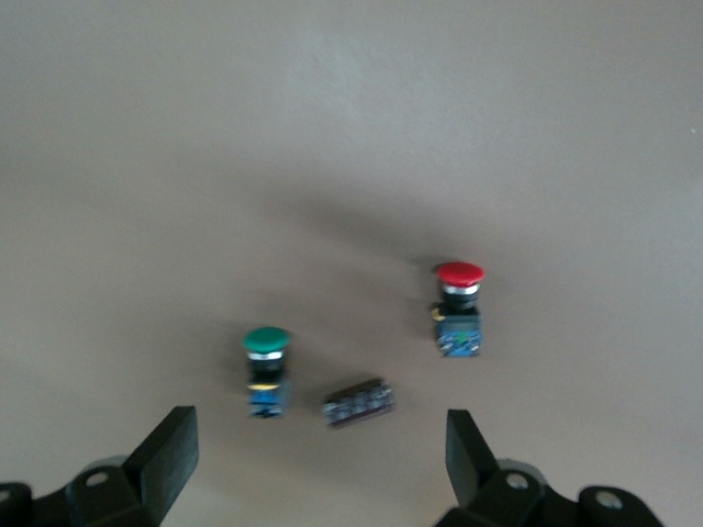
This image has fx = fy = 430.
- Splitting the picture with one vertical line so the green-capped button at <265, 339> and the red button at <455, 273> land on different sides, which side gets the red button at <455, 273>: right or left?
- right
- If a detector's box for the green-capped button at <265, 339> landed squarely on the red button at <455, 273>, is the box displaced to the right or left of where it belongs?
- right
